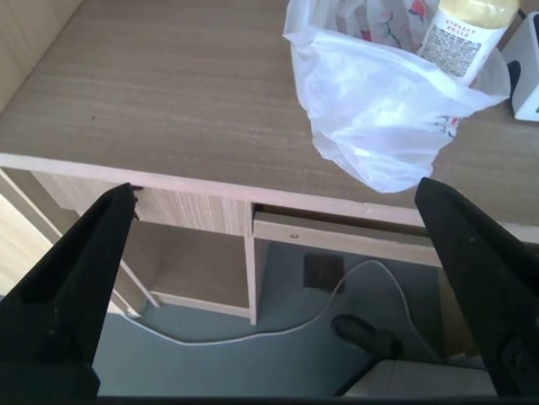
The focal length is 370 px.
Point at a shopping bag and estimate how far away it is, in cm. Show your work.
Location: (396, 101)
Opposite edges: (298, 96), (508, 96)
Span in the image = 508 - 298 = 210 px
Actual span ≈ 19.4 cm
Depth = focal length × actual span / span in the image = 370 × 19.4 / 210 = 34.2 cm
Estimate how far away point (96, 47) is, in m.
0.509
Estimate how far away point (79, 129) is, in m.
0.428
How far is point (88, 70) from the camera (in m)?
0.484
